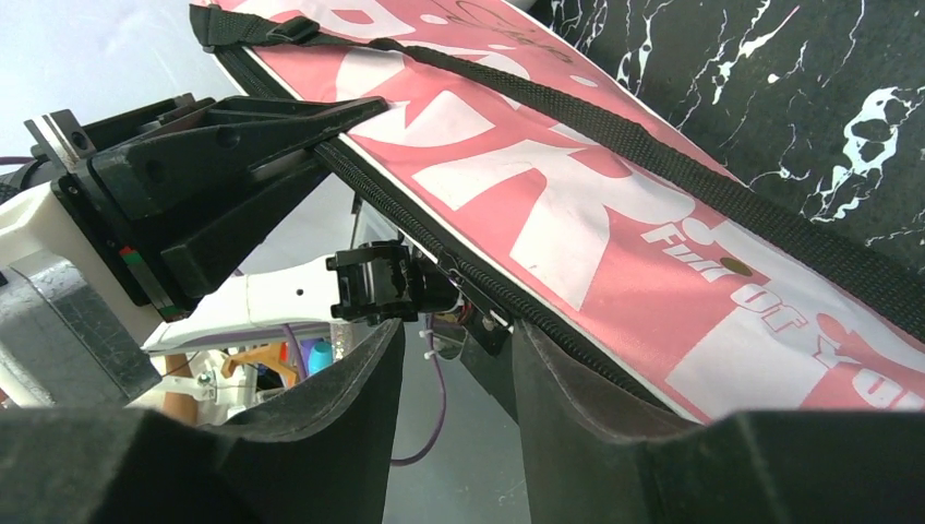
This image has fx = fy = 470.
Would sliding the zipper at <477, 277> rightward in the image start closing the horizontal gap to the black webbing strap at <859, 270>? Answer: yes
Suppose a robot labels objects in order along a horizontal pass, and the zipper at <477, 277> gets an earlier label than the black webbing strap at <859, 270>. Did it start at the right or left? Answer: left
